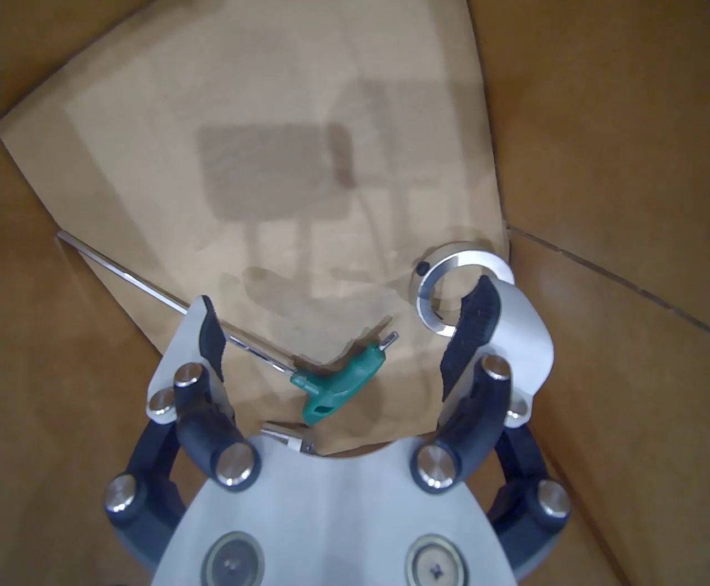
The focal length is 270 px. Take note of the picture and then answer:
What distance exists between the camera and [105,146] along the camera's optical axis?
115mm

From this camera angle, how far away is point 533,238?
11.2 cm

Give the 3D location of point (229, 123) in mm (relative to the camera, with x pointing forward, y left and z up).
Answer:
(113, 52, 69)

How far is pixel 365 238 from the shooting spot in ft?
0.45

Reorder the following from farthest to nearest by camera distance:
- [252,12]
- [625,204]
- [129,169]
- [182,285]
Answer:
[182,285] > [129,169] > [252,12] > [625,204]

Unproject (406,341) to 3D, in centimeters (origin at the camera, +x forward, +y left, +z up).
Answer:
(16.7, -3.7, -3.9)

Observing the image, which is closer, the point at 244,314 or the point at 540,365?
the point at 540,365

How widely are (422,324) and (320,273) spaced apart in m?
0.07

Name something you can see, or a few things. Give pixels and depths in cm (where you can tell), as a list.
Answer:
- shiny metal ring (460, 256)
- green T-handle hex key (338, 383): 16.5 cm

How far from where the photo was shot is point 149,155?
0.386 feet

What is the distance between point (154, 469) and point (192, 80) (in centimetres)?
14.0

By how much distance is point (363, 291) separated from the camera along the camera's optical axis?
5.95 inches

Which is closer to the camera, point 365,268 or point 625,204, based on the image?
point 625,204

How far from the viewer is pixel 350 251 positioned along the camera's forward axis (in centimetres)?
14.1

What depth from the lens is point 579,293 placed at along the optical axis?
94 millimetres

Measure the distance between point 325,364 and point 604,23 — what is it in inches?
7.21

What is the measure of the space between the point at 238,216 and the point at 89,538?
0.16 metres

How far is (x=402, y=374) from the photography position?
179 mm
